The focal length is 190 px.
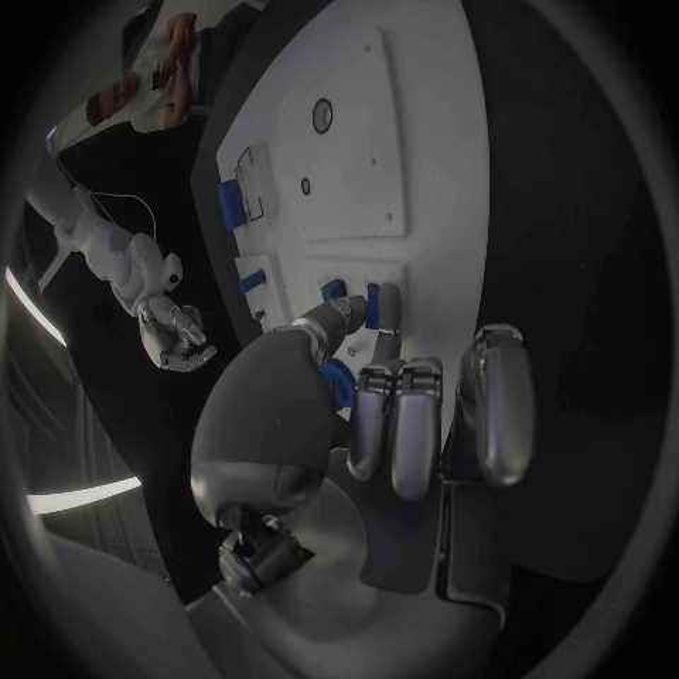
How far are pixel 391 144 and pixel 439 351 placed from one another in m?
0.119

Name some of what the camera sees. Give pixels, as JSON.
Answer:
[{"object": "small blue peg", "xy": [334, 293]}]

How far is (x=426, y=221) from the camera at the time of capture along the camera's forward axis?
105 mm

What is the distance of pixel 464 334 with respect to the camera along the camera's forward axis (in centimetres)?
11.8

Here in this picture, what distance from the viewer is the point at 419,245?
116 millimetres

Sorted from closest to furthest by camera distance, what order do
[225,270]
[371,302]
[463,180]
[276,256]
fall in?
[463,180]
[371,302]
[276,256]
[225,270]

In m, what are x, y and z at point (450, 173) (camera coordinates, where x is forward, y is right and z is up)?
(0.083, 0.060, 0.075)

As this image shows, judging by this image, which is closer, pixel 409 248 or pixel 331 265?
pixel 409 248

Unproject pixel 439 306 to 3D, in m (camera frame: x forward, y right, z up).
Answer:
(0.124, 0.067, 0.019)

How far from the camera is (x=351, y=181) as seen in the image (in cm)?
11.8

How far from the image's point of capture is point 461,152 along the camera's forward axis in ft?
0.239

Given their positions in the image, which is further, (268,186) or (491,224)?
(268,186)

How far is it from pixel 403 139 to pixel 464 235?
59mm

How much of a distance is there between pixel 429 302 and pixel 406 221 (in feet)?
0.155

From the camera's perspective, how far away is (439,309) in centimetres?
12.5

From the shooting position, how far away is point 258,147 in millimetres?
161

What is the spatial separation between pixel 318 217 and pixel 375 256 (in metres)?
0.058

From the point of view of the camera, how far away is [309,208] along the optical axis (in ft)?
0.513
